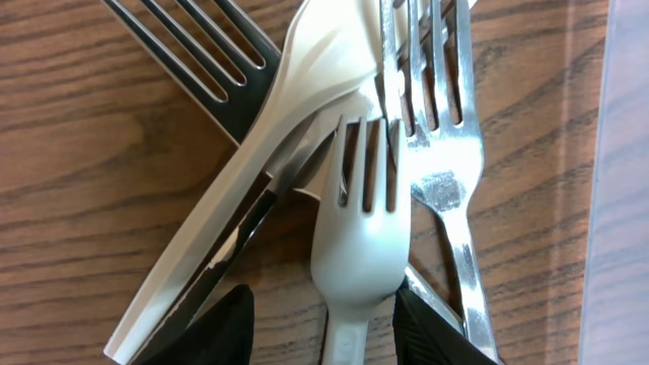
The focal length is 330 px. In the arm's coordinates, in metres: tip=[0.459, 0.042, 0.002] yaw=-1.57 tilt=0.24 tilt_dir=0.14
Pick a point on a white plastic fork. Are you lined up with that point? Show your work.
White plastic fork: at (361, 238)
Where the gripper would land: (322, 300)
Gap right in the image ≈ 0.009 m
Gap up in the image ≈ 0.022 m
Image right, in the arm's axes = (cos(yaw), sin(yaw)) = (cos(-1.57), sin(-1.57)) = (0.001, -1.000)
Image up, in the arm's axes = (-sin(yaw), cos(yaw)) = (1.000, 0.001)
Move = gap right × image right + gap up × image up = 0.009 × (0.001, -1.000) + 0.022 × (1.000, 0.001) = (0.022, -0.009) m
Target = tip + move = (0.459, 0.042) + (0.022, -0.009) = (0.481, 0.033) m
Length of the move = √(0.022² + (-0.009)²) = 0.024 m
Lined up (within 0.02 m)? 0.024 ≥ 0.02, so no
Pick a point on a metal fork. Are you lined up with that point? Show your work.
Metal fork: at (447, 146)
Where the gripper would land: (322, 300)
Gap right in the image ≈ 0.033 m
Gap up in the image ≈ 0.045 m
Image right, in the arm's axes = (cos(yaw), sin(yaw)) = (cos(-1.57), sin(-1.57)) = (0.001, -1.000)
Image up, in the arm's axes = (-sin(yaw), cos(yaw)) = (1.000, 0.001)
Move = gap right × image right + gap up × image up = 0.033 × (0.001, -1.000) + 0.045 × (1.000, 0.001) = (0.045, -0.033) m
Target = tip + move = (0.459, 0.042) + (0.045, -0.033) = (0.504, 0.009) m
Length of the move = √(0.045² + (-0.033)²) = 0.056 m
Lined up (within 0.02 m)? 0.056 ≥ 0.02, so no
